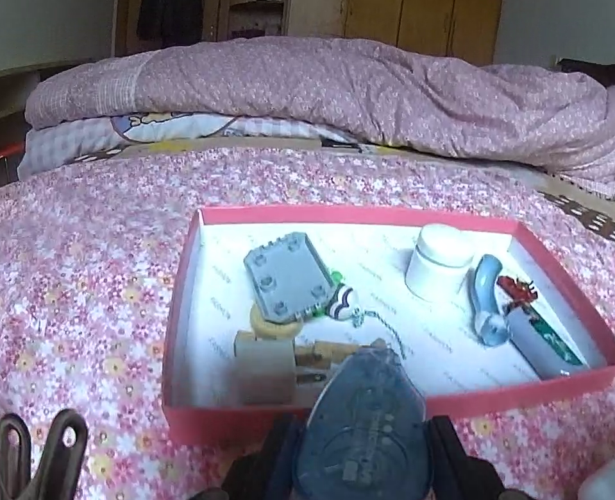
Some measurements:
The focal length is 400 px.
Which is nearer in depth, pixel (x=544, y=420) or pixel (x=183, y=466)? pixel (x=183, y=466)
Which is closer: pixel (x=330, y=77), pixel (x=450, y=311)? pixel (x=450, y=311)
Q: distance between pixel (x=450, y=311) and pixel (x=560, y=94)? roughly 704 mm
